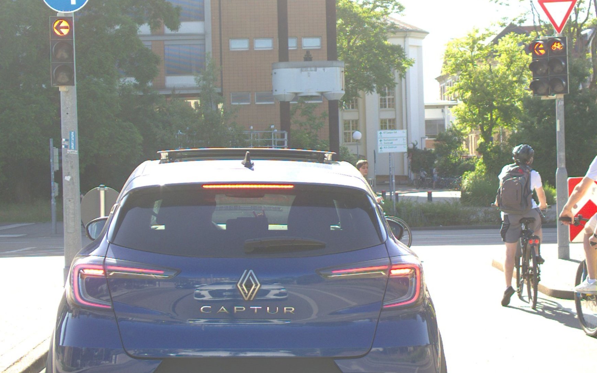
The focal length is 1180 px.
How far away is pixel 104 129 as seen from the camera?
175ft

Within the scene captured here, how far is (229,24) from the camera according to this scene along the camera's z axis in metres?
79.3

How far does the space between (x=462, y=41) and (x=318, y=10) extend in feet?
32.5

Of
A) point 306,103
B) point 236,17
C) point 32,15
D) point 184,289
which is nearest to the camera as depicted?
point 184,289

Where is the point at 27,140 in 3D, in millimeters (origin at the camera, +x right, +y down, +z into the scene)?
(-11755, -1970, 51151)

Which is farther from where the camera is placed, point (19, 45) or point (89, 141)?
point (89, 141)

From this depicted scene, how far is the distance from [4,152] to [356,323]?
48.5m

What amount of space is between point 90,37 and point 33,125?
42.1 ft

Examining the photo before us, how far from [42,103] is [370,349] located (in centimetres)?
4841

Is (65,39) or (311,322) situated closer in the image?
(311,322)

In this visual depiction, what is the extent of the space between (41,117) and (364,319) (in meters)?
47.5

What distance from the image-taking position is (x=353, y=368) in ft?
16.0

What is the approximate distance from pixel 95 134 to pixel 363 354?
56.3 m

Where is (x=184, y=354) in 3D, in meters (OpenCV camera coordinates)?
(-0.47, 0.68, 4.82)

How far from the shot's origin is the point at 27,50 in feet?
167

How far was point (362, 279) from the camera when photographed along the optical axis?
4.85 metres

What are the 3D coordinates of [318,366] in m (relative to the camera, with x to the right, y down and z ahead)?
(0.08, 0.74, 4.86)

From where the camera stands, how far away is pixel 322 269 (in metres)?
4.98

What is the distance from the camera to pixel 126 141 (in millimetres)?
53373

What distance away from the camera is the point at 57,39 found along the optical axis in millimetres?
51600

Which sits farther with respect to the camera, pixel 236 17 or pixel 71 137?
pixel 236 17

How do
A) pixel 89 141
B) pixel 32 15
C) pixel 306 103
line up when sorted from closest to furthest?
pixel 32 15
pixel 89 141
pixel 306 103

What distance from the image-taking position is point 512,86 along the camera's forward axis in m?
76.0
